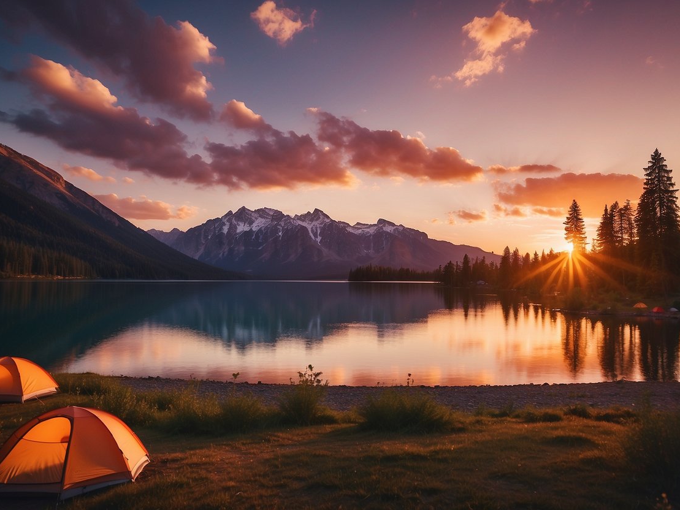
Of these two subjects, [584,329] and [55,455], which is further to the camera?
[584,329]

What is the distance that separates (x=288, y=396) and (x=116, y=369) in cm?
2323

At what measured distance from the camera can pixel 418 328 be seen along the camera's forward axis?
58432 millimetres

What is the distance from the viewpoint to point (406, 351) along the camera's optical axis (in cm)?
4190

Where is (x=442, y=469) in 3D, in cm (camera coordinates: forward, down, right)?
(973, 517, 246)

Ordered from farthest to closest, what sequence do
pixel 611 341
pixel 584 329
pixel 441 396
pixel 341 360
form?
1. pixel 584 329
2. pixel 611 341
3. pixel 341 360
4. pixel 441 396

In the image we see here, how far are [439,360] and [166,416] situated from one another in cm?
2708

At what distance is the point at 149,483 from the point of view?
9.64 meters

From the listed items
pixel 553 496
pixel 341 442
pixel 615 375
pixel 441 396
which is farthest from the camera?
pixel 615 375

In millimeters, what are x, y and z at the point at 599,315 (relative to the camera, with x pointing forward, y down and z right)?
(71694, 10852, 45838)

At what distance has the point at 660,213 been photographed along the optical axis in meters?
70.8

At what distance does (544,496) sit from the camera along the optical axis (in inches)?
320

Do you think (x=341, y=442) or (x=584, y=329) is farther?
(x=584, y=329)

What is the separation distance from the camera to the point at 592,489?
8.33m

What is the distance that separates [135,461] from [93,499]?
148 cm

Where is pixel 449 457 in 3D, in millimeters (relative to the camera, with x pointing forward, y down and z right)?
(10567, 5293, 2842)

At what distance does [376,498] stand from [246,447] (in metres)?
5.65

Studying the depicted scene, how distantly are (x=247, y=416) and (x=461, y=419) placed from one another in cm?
813

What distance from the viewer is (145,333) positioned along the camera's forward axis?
169ft

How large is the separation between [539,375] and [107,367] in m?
35.0

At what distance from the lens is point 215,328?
5883 centimetres

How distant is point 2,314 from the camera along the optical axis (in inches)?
2415

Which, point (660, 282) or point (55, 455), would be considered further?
point (660, 282)
